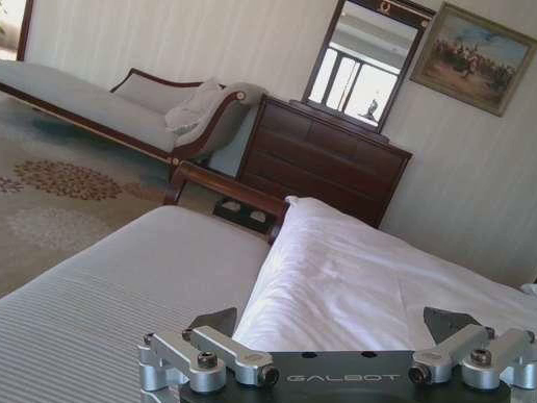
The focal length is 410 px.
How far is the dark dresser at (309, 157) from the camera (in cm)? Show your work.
Real span ≈ 113.4 cm
Edge pixels: (250, 137), (395, 186)
Span in pixels = sqrt((395 - 250)^2 + (186 - 137)^2) = 153 px
Distance from the camera = focal length * real span / span in pixels = 410 * 113.4 / 153 = 303.9 cm
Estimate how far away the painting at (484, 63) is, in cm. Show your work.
Real span ≈ 82.2 cm
Edge pixels: (425, 39), (521, 79)
Span in pixels = sqrt((521 - 425)^2 + (79 - 39)^2) = 104 px
Distance from the camera = focal length * real span / span in pixels = 410 * 82.2 / 104 = 324.1 cm
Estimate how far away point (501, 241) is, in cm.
357.5
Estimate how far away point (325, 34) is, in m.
3.248
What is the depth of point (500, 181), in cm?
344.4
